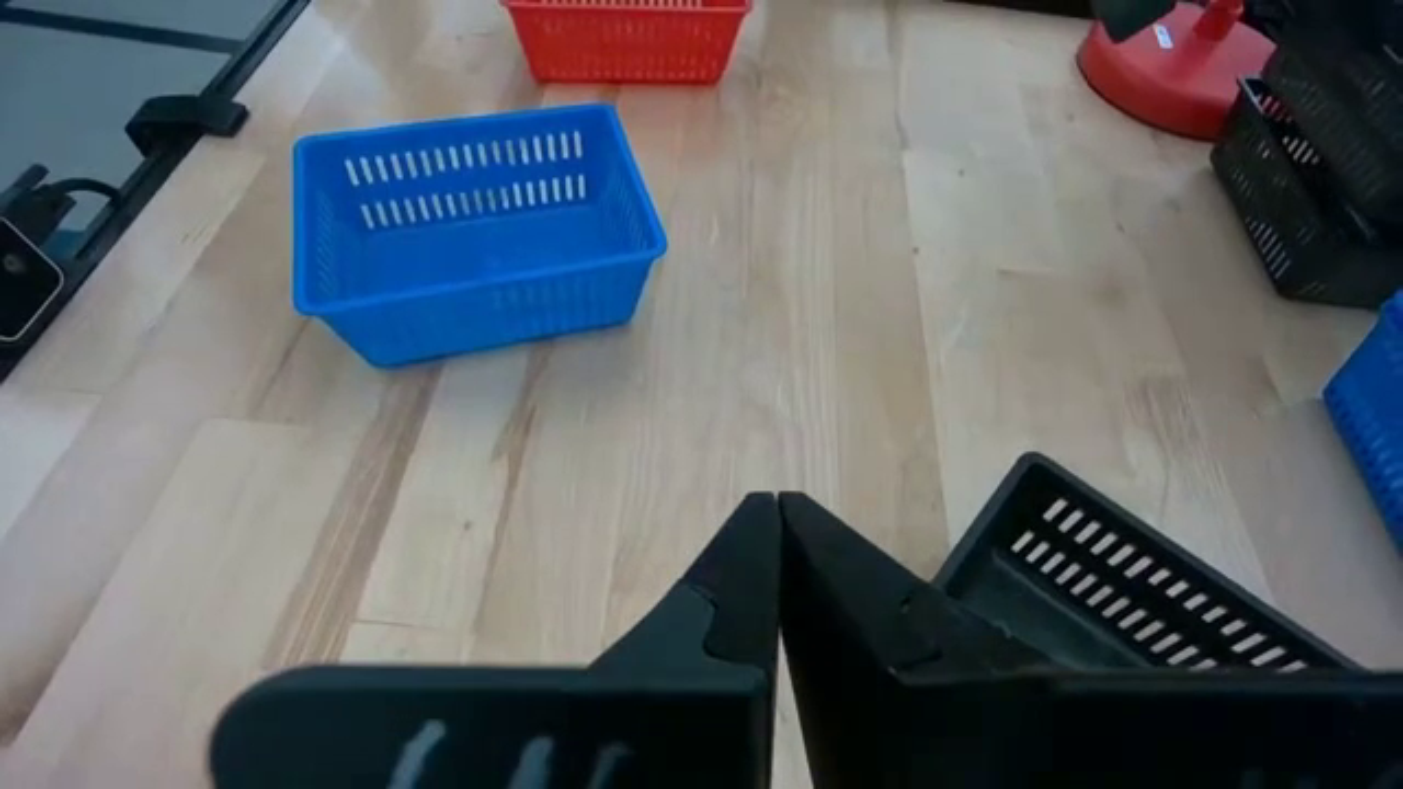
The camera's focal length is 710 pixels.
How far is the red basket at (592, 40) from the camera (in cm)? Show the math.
Physical size ≈ 13.1 cm
Opposite edges: (520, 41), (733, 41)
Size in the image = 733 − 520 = 213 px
Depth = focal length × physical size ÷ size in the image = 710 × 13.1 ÷ 213 = 43.7 cm
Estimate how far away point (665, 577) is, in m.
0.283
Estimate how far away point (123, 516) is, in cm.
27.7
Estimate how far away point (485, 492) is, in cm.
29.7
